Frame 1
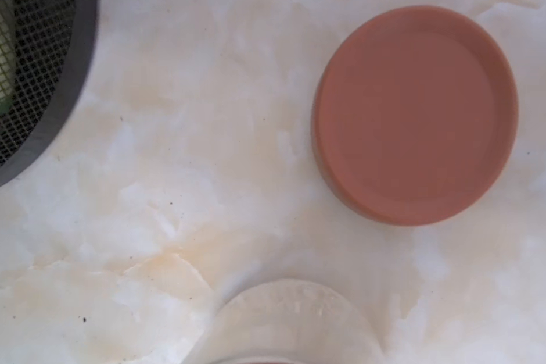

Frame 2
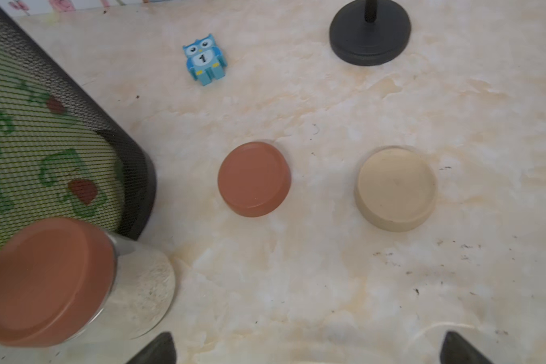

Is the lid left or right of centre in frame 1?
Right
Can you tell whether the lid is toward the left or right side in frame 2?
Left
